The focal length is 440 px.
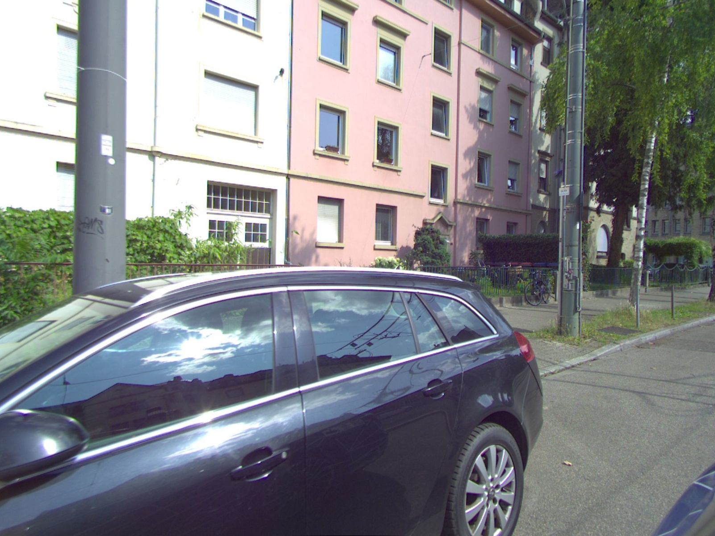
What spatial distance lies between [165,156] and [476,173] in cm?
1489

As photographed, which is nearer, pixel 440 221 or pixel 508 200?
pixel 440 221

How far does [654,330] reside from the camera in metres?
9.80

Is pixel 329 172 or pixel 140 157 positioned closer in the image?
pixel 140 157

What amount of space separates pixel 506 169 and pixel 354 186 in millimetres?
10791

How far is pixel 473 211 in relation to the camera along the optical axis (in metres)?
21.9

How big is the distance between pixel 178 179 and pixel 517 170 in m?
18.8

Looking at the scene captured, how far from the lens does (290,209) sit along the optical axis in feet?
49.7

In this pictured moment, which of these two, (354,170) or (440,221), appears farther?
(440,221)

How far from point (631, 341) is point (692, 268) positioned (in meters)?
26.3

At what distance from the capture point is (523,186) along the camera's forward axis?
24.9 m

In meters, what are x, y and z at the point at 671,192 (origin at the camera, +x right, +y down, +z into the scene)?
(15.55, -3.60, 22.15)

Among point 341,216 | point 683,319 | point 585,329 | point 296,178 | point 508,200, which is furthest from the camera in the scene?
point 508,200

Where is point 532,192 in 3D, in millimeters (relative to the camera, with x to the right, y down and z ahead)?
(10033, -4195, 25593)

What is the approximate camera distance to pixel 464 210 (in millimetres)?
21473

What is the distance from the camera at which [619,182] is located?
21.6 metres

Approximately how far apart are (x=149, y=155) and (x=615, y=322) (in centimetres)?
1263

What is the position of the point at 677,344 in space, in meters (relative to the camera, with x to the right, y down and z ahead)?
(6.29, 1.45, 8.82)

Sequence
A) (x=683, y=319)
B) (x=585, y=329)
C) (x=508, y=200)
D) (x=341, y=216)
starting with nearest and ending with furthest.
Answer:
(x=585, y=329), (x=683, y=319), (x=341, y=216), (x=508, y=200)

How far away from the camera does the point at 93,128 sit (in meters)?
3.11

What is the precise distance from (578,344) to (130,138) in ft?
26.0

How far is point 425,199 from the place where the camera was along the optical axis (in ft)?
64.9

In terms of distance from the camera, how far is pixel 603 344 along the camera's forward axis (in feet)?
27.3
